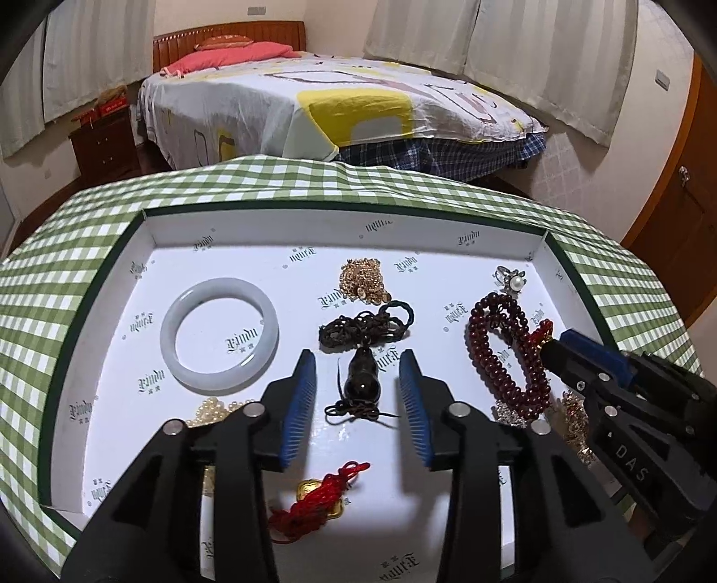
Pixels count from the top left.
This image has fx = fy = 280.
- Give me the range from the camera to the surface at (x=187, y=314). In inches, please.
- The camera is 5.6 inches from the surface at (x=187, y=314).
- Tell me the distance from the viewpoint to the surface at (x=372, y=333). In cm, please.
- Approximately 14.2 centimeters.
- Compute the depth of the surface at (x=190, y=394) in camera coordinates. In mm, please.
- 113 millimeters, roughly.
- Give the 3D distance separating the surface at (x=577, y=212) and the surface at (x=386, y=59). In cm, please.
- Roughly 154.3 centimeters in a straight line.
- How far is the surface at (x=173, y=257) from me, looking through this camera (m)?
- 0.169 meters from the camera.
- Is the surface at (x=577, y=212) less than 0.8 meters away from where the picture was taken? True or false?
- False
